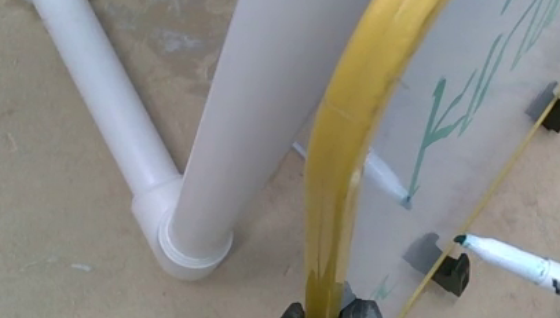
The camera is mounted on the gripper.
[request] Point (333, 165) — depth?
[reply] approximately 3.5 inches
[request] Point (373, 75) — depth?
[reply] approximately 3.3 inches
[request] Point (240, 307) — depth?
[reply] approximately 12.4 inches
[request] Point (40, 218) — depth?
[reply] approximately 12.1 inches
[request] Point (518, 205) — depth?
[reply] approximately 14.9 inches
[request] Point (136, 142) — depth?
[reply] approximately 11.6 inches
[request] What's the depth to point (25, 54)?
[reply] approximately 13.2 inches
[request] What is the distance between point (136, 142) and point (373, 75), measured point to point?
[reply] approximately 8.9 inches
